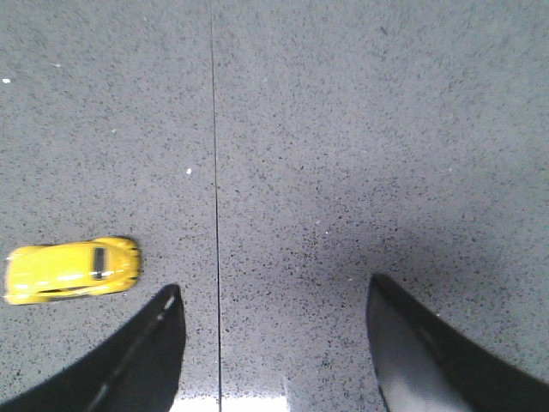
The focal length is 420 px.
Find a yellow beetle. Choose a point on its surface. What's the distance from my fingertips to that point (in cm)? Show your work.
Where the fingertips would meet: at (282, 312), depth ≈ 11.7 cm
Yellow beetle: at (98, 266), depth ≈ 33.6 cm
Ahead = object depth − fingertip depth = 33.6 − 11.7 = 21.9 cm
Right of the fingertips ≈ -14.0 cm
Down from the fingertips ≈ 2.4 cm
Distance = √(ahead² + right² + down²) = √(21.9² + (-14.0)² + 2.4²) = 26.1 cm
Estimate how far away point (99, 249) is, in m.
0.344
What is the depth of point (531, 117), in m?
0.378
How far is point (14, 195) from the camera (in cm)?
38.5
